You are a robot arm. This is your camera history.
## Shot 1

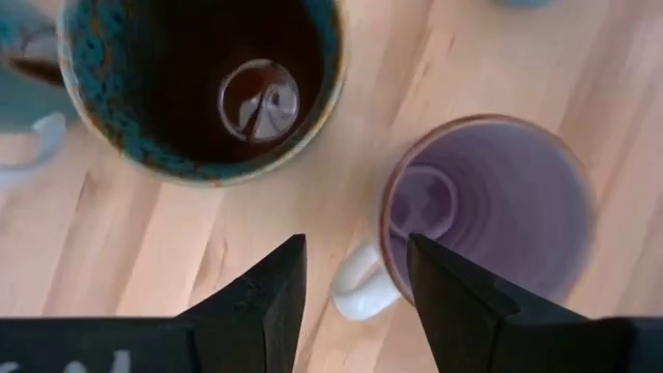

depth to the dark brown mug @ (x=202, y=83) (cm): 20
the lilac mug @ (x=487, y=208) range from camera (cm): 19
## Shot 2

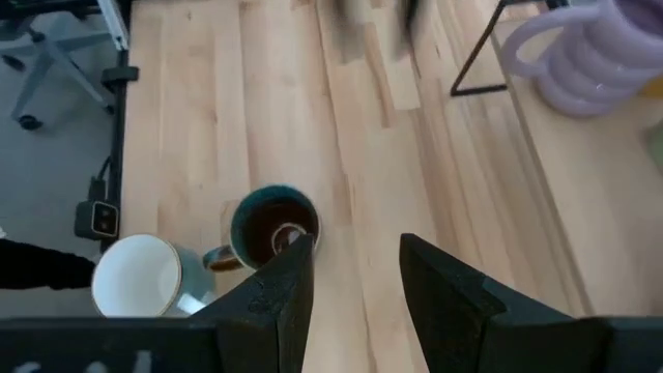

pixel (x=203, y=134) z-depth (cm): 52
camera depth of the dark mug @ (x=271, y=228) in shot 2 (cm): 44
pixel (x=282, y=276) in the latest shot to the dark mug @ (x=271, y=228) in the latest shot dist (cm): 38
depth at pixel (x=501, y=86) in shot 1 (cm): 23
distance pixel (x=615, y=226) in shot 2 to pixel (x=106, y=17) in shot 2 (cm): 76
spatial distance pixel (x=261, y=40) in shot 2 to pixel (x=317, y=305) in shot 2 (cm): 44
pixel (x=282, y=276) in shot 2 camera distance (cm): 7
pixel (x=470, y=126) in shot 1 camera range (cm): 13
